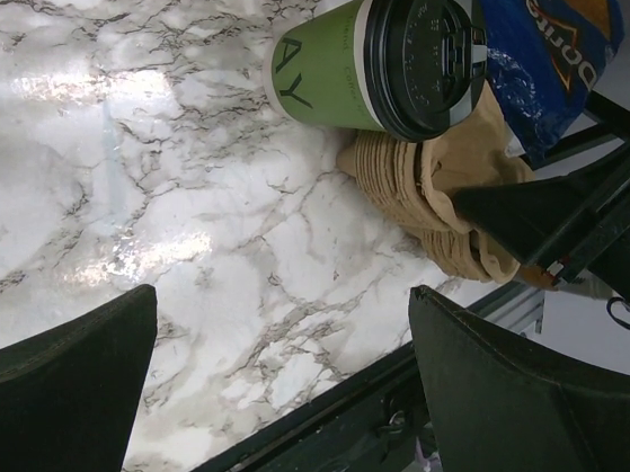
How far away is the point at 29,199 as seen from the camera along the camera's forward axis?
0.724ft

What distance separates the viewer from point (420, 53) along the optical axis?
0.228 metres

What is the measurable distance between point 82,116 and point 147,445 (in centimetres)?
21.3

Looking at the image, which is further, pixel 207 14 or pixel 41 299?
pixel 207 14

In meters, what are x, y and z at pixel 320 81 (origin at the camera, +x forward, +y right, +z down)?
(0.253, 0.003, -0.088)

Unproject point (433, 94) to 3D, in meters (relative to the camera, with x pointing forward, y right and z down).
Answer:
(0.239, 0.063, -0.076)

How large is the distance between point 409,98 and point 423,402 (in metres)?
0.391

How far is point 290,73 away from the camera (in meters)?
0.275

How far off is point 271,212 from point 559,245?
0.653 ft

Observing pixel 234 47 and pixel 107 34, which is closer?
pixel 107 34

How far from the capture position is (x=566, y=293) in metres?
0.714

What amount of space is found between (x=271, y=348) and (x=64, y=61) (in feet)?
0.790

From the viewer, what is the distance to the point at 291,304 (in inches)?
14.17

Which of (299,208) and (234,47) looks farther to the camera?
(299,208)

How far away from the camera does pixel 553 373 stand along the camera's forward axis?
7.7 centimetres

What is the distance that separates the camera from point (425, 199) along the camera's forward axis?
0.311 meters

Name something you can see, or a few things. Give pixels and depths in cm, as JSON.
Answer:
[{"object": "black lid", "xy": [425, 50], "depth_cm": 23.0}]

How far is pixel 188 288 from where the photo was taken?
29.2 cm
